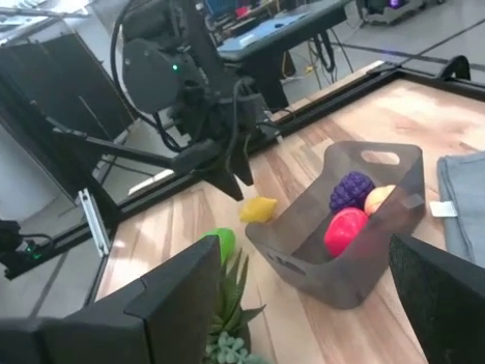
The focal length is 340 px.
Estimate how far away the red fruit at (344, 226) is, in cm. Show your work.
Physical size ≈ 5.7 cm
Edges: (326, 247), (360, 209)
Size in the image = √((360 - 326)² + (247 - 209)²) = 51 px
Distance from the camera = focal length × physical size / size in the image = 340 × 5.7 / 51 = 38.0 cm
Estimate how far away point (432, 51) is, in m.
3.131
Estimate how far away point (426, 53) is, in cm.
313.4
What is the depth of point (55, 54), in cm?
392.6
